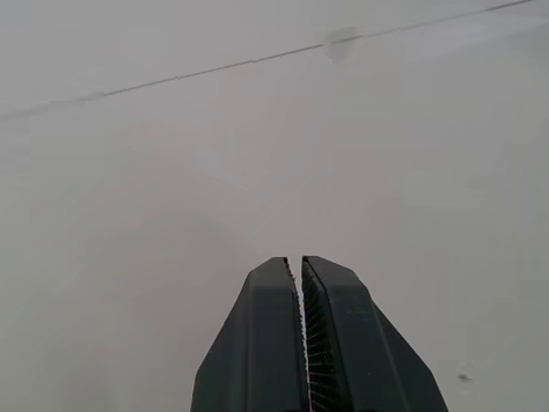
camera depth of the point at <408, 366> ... 65 mm
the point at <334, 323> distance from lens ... 69 mm
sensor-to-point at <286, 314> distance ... 71 mm
